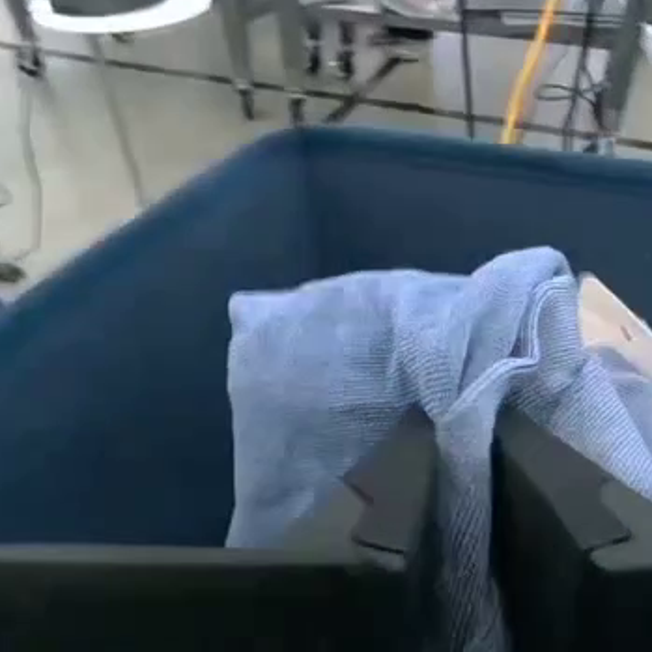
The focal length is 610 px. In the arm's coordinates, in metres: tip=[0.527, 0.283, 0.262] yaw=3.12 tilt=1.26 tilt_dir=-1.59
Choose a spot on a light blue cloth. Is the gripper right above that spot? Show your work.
Light blue cloth: at (367, 372)
Spot straight below the gripper: (464, 426)
Offset right in the image ≈ -0.017 m
Offset up in the image ≈ 0.008 m
Image right, in the arm's axes = (cos(yaw), sin(yaw)) = (cos(3.12), sin(3.12)) = (-1.000, 0.022)
Image up, in the arm's axes = (-sin(yaw), cos(yaw)) = (-0.022, -1.000)
Move = offset right · image right + offset up · image up = -0.017 · (-1.000, 0.022) + 0.008 · (-0.022, -1.000) = (0.017, -0.008) m
New position = tip + move = (0.527, 0.283) + (0.017, -0.008) = (0.544, 0.275) m
Distance to move = √(0.017² + (-0.008)²) = 0.019 m
Lined up (within 0.02 m)? 0.019 < 0.02, so yes
